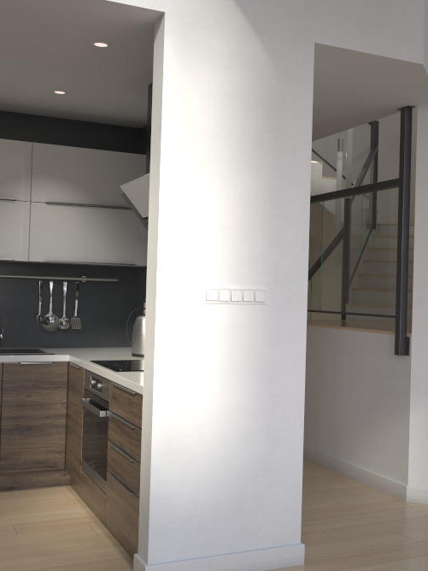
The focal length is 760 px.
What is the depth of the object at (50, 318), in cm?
540.4
